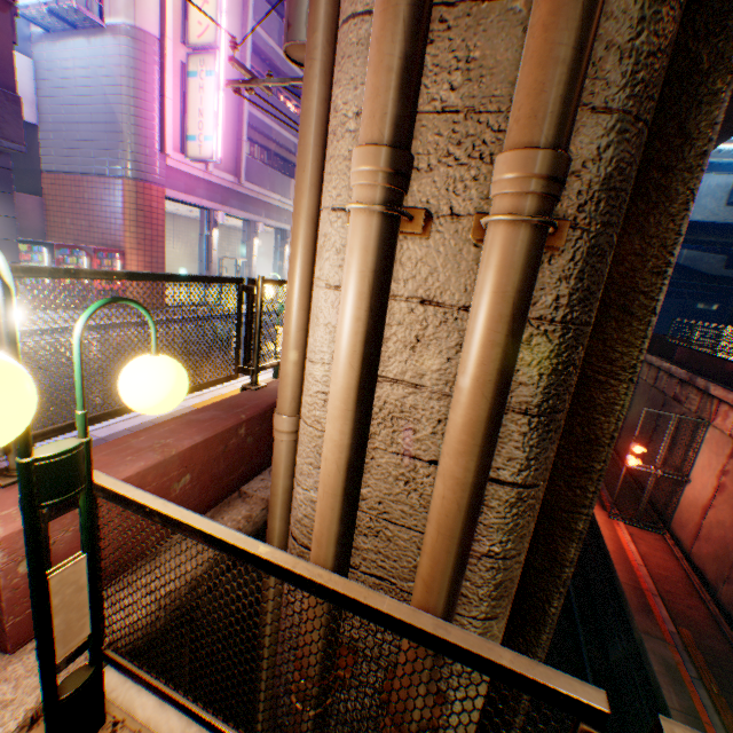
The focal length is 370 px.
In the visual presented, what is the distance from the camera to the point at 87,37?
1219 cm

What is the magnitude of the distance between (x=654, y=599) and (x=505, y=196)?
1540 cm

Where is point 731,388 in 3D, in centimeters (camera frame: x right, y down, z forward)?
(1319, 81, 1325)

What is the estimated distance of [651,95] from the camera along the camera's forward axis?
1.41 m

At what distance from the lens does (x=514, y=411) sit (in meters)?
1.68

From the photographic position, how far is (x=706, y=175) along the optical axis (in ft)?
56.5

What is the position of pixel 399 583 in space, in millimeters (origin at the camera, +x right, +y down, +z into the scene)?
(185, 1231, 2078)

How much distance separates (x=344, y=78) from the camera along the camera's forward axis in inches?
66.6

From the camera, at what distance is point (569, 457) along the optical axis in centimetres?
237

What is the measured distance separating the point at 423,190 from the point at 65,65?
18.2m

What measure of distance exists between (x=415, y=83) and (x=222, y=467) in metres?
3.21

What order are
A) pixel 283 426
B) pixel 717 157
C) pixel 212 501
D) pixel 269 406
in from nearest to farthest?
pixel 283 426 → pixel 212 501 → pixel 269 406 → pixel 717 157

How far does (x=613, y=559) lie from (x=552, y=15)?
16449 millimetres

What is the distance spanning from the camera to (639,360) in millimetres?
2137

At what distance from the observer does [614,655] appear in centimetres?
1059

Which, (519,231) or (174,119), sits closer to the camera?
(519,231)

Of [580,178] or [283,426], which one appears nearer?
[580,178]

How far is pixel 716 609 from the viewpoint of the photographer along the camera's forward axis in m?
11.1

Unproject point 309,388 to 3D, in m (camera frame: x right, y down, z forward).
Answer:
(-0.32, 0.13, 2.08)

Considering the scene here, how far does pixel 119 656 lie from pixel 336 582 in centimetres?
164

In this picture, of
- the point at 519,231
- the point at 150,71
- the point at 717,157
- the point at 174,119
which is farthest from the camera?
the point at 717,157

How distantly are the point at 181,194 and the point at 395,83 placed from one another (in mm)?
16011

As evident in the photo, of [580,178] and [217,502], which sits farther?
[217,502]
